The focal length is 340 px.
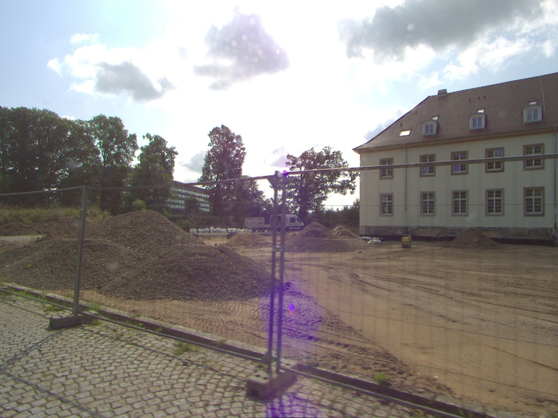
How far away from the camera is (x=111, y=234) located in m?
12.1

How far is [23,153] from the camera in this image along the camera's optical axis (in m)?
76.3

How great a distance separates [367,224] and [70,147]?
70.8 meters

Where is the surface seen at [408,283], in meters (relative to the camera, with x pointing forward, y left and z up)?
(10.99, -4.22, -2.32)

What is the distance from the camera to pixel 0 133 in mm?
79810

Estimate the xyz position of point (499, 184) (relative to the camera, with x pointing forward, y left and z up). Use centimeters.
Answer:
(3156, -2056, 219)

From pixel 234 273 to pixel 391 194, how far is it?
3136cm

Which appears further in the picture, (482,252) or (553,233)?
(553,233)

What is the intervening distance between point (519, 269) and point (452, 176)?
21590 mm

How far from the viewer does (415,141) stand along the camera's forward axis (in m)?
35.5

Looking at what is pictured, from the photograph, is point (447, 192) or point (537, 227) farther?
point (447, 192)

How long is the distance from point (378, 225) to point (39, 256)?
3296 cm

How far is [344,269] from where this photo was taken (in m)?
14.2

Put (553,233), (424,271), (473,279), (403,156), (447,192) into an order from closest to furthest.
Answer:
(473,279) → (424,271) → (553,233) → (447,192) → (403,156)

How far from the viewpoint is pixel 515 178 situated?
30.9 m

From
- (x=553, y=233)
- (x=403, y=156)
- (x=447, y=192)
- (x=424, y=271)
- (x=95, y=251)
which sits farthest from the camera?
(x=403, y=156)

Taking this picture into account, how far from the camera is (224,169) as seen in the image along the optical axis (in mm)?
72223

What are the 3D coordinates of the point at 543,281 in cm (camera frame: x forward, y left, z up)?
(1135, -891, -234)

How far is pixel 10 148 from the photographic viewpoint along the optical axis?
7971cm

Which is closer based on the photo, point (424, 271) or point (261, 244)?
point (424, 271)

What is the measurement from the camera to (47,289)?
9025 mm

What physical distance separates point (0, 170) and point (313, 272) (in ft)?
303

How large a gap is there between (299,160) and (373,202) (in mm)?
40799
